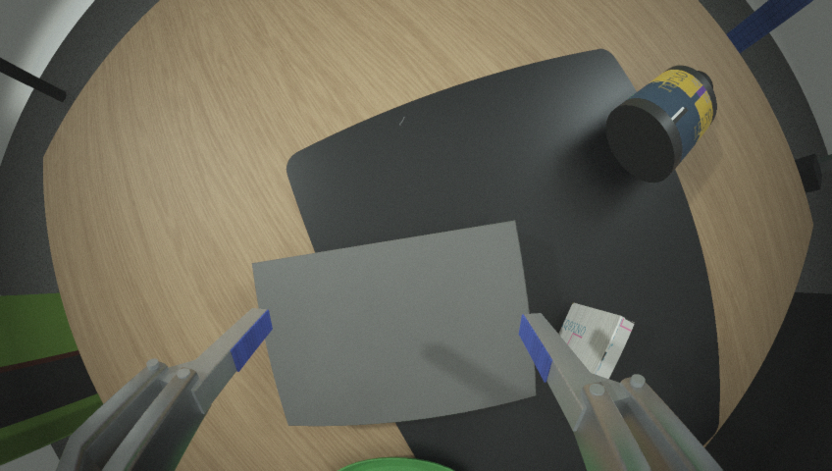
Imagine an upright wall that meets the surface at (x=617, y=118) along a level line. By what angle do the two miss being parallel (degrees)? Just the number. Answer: 0
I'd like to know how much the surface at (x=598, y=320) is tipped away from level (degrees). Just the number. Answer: 90
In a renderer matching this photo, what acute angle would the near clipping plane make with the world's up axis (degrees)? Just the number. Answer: 86
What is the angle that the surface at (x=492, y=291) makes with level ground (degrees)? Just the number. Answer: 0
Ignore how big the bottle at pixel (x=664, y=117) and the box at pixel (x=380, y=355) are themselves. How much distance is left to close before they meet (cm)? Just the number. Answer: 13
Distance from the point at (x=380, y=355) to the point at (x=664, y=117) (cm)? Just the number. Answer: 25
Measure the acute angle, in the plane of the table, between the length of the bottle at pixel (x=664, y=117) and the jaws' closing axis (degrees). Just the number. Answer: 35
